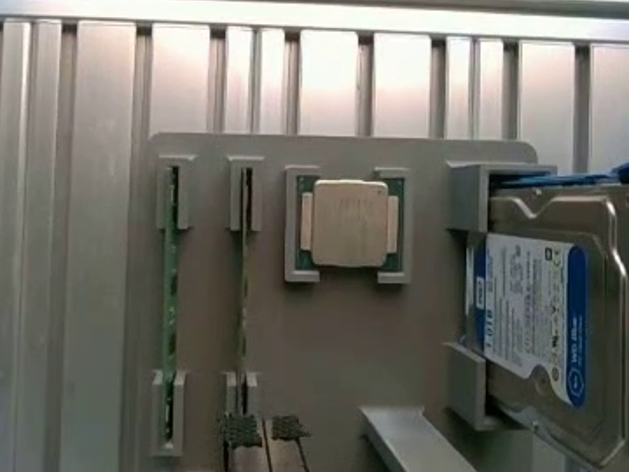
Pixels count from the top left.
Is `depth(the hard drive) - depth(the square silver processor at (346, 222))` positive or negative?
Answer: Negative
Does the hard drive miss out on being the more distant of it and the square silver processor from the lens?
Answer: Yes
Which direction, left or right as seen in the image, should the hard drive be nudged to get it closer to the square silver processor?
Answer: Left
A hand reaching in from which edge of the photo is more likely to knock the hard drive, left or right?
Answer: Right
